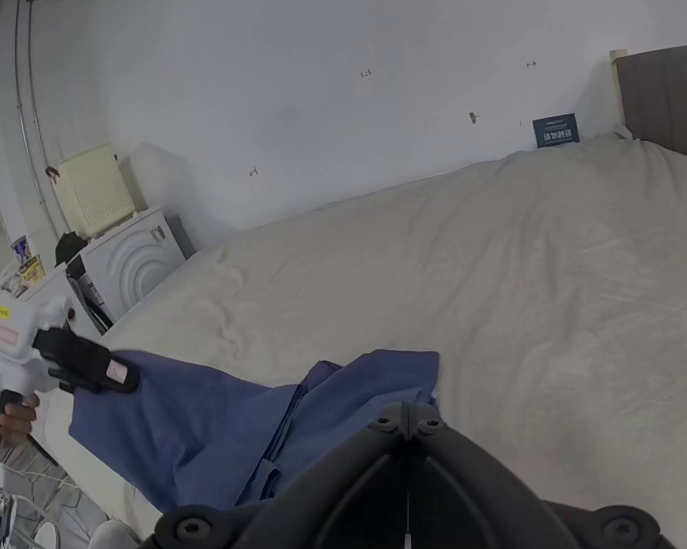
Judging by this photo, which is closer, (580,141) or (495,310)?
(495,310)

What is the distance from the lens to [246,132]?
127.9 cm

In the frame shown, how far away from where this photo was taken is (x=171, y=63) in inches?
47.37

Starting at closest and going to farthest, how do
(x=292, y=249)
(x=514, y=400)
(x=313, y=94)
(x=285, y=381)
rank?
(x=514, y=400)
(x=285, y=381)
(x=292, y=249)
(x=313, y=94)

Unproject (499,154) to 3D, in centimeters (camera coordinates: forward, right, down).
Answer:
(99.8, 57.3, -45.8)

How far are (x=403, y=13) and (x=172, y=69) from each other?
116.3cm

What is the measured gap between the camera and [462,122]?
98.8 centimetres

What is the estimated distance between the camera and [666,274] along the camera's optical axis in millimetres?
216

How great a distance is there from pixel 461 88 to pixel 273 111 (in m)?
0.767

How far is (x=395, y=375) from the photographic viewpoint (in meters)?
0.284

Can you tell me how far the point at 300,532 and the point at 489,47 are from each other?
4.122 feet

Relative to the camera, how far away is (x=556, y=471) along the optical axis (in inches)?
6.08

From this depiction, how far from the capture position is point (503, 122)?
93.4cm

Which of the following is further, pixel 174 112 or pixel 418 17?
pixel 174 112

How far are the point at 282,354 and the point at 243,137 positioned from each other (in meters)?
1.198

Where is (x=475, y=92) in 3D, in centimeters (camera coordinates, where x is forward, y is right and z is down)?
(91.7, 44.9, -66.7)

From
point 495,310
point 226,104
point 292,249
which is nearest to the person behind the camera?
point 495,310

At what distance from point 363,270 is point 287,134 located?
3.083ft

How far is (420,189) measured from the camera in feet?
3.029

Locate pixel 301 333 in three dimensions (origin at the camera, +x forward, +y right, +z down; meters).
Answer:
(0.455, -0.064, 0.087)

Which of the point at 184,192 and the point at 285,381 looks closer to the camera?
the point at 285,381

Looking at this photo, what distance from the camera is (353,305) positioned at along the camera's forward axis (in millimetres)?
460

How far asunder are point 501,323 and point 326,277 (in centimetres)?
35.3
